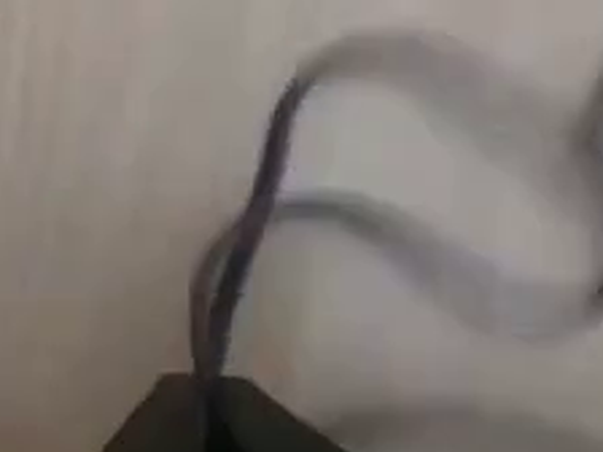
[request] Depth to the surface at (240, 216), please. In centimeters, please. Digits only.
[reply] 12.4
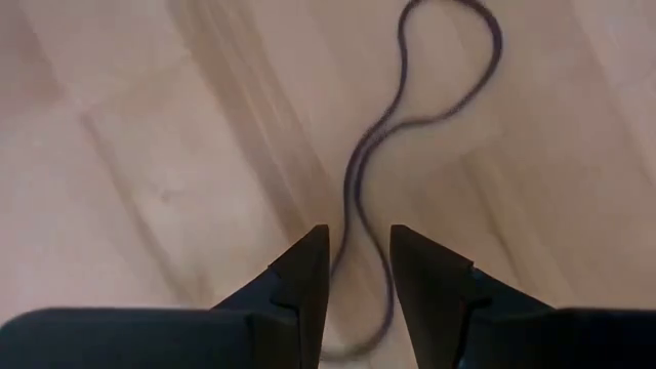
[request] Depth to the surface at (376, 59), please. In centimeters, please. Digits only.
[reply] 12.6
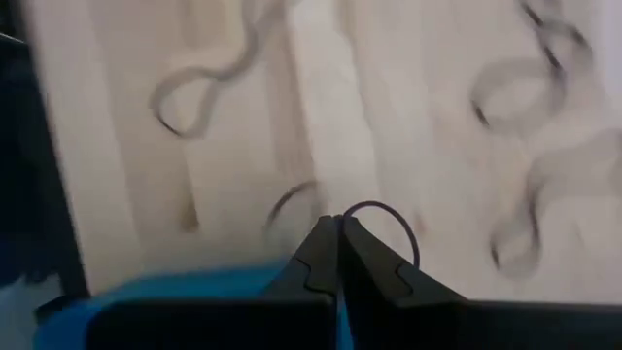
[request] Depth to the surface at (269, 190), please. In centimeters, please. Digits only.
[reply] 23.5
